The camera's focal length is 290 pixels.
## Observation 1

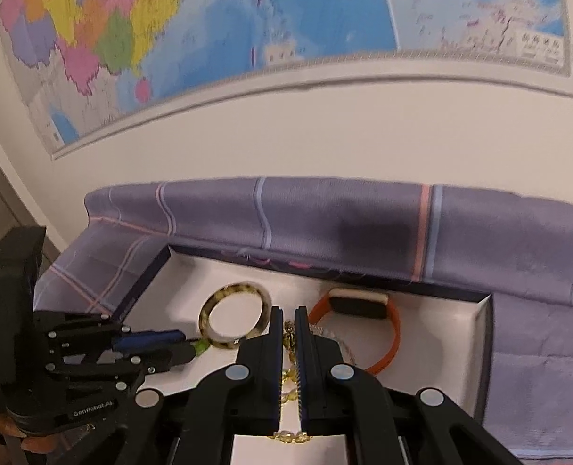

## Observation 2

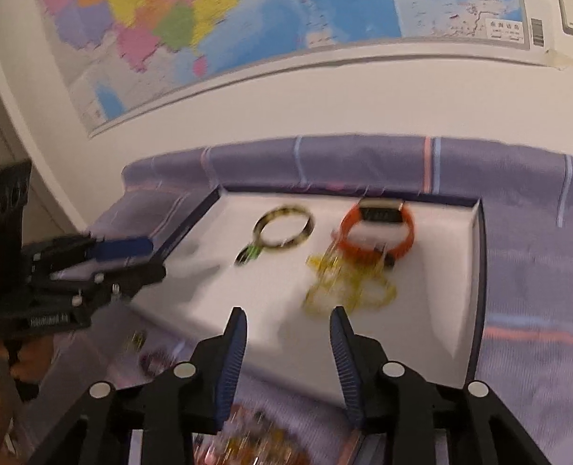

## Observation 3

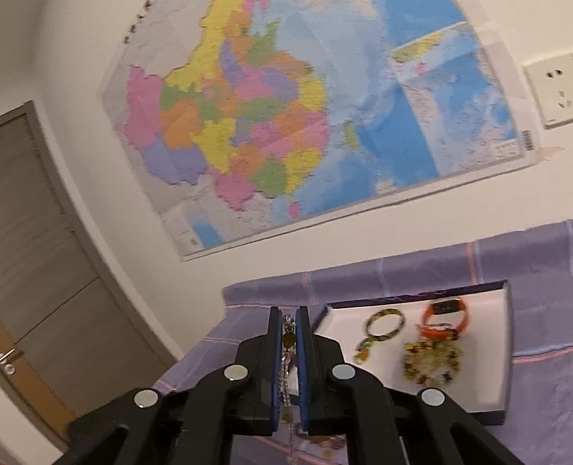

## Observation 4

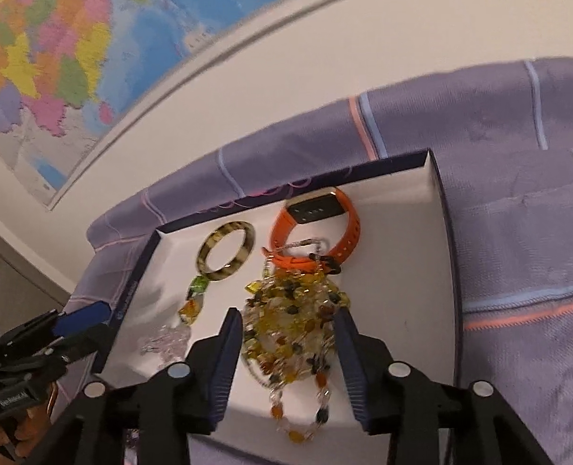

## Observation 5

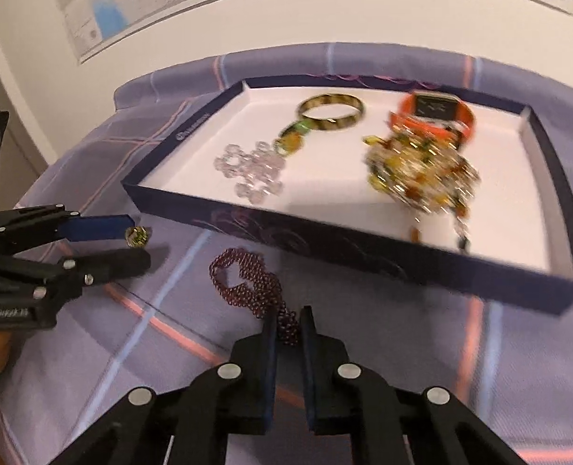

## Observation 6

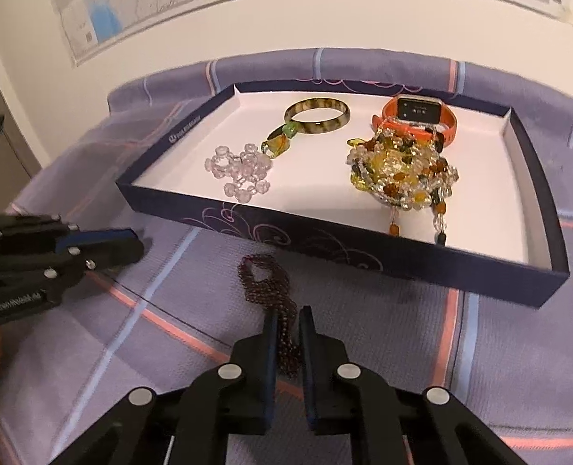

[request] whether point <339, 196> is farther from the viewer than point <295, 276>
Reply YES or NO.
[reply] YES.
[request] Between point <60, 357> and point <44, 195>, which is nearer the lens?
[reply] Point <60, 357>.
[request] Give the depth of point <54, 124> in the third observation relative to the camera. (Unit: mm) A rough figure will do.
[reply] 1118 millimeters.
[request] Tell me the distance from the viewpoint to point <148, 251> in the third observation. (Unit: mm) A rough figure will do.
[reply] 1064 millimeters.
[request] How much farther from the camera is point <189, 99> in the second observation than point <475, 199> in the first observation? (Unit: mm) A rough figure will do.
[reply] 215 millimeters.
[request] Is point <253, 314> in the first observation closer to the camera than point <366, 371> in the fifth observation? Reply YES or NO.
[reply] NO.
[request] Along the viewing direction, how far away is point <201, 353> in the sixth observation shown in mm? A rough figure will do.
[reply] 130 millimeters.
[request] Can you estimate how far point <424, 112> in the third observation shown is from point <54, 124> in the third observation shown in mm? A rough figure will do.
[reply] 1697 millimeters.
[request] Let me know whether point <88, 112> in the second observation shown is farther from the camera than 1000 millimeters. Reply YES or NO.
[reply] NO.
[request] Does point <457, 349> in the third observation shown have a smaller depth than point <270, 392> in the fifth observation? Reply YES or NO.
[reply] NO.
